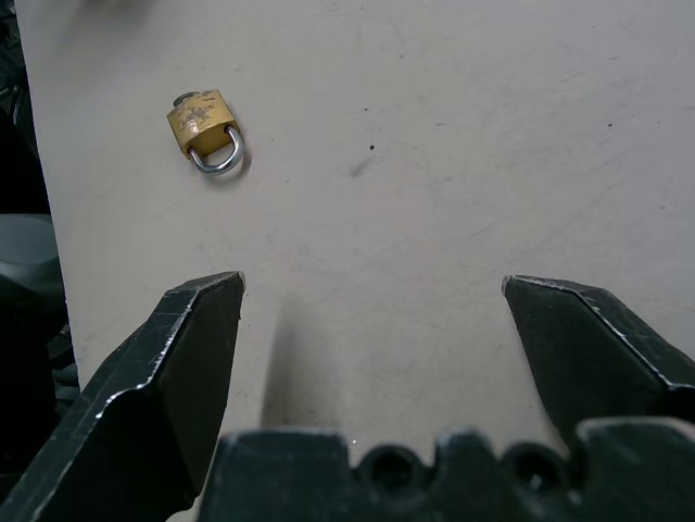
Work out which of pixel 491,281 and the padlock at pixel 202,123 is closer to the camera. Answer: Pixel 491,281
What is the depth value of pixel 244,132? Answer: 17.0 centimeters
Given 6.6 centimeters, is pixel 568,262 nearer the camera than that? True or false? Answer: False
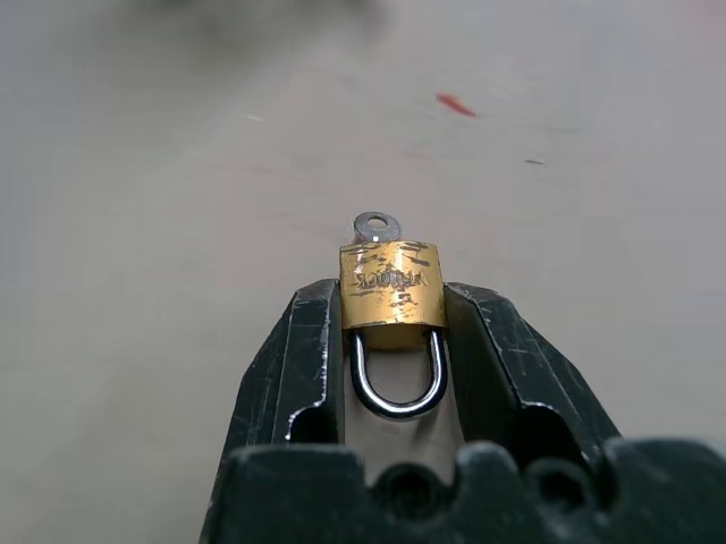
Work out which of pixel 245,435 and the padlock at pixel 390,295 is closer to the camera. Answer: Pixel 245,435
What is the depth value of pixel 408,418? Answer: 8.8 centimeters
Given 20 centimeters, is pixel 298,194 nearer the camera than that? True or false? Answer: True
